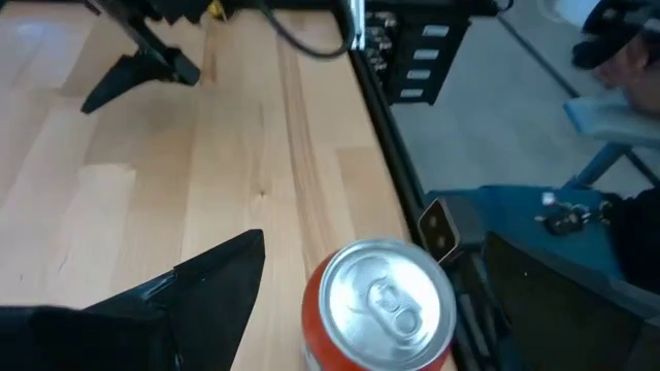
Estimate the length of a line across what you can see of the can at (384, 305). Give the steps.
True span ≈ 6.1 cm
Opposite edges: (302, 305), (455, 305)
Span in the image = 455 - 302 = 153 px
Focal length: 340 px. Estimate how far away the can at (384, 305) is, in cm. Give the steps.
Depth = focal length * true span / span in the image = 340 * 6.1 / 153 = 13.6 cm
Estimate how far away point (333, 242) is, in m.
0.282
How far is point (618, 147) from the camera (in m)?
0.645
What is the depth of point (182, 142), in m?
0.330
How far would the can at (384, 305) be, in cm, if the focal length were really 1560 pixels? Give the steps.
Depth = focal length * true span / span in the image = 1560 * 6.1 / 153 = 62.2 cm
